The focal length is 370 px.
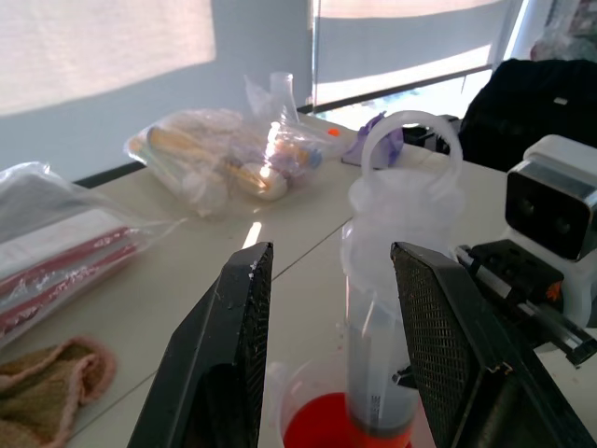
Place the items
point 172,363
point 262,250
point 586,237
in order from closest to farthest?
point 172,363
point 262,250
point 586,237

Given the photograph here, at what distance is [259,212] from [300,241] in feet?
0.298

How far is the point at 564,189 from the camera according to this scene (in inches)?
6.18

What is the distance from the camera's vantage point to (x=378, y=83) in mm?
1340

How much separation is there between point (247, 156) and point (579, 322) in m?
0.475

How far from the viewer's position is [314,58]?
43.94 inches

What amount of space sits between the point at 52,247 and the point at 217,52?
655 mm

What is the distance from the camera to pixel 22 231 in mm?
418

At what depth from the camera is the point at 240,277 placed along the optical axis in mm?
76

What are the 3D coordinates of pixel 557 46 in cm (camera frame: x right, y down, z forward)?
(98.3, -66.8, 136.3)

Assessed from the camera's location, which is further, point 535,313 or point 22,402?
point 22,402

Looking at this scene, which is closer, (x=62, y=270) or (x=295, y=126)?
(x=62, y=270)

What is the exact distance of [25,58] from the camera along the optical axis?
620 millimetres

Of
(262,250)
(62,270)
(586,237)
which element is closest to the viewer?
(262,250)

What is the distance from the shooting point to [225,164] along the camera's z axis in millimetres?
558

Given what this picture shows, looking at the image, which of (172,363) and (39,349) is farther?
(39,349)

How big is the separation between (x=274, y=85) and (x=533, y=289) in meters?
0.666

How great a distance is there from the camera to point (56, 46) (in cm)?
64.4

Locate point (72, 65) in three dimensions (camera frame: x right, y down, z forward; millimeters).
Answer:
(-410, -291, 672)

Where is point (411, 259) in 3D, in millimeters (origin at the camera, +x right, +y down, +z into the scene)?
(27, 8, 86)

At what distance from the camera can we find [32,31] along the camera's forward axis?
61.4 centimetres

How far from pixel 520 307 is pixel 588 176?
0.067 metres

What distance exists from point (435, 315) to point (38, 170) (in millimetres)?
628
